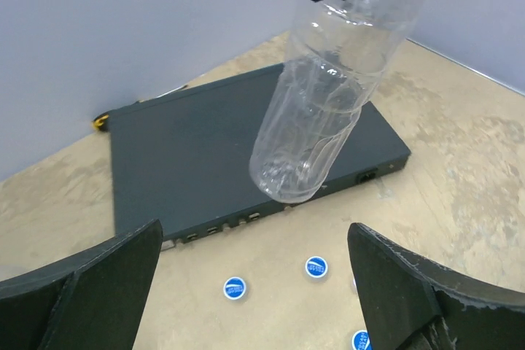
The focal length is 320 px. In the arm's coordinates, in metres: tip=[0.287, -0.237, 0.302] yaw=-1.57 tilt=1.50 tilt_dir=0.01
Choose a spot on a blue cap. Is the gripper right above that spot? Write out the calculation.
Blue cap: at (234, 288)
Spot straight below the gripper: (285, 344)
Gap right in the picture ≈ -0.063 m
Gap up in the picture ≈ 0.063 m
Picture right, in the arm's axes = (cos(yaw), sin(yaw)) = (cos(-1.57), sin(-1.57)) = (0.001, -1.000)
Picture up, in the arm's axes = (-sin(yaw), cos(yaw)) = (1.000, 0.001)
Move = gap right × picture right + gap up × picture up = -0.063 × (0.001, -1.000) + 0.063 × (1.000, 0.001) = (0.063, 0.063) m
Goal = tip + move = (0.287, -0.237) + (0.063, 0.063) = (0.350, -0.174) m
Length of the move = √(0.063² + 0.063²) = 0.089 m
Lined up (within 0.02 m)? 0.089 ≥ 0.02, so no
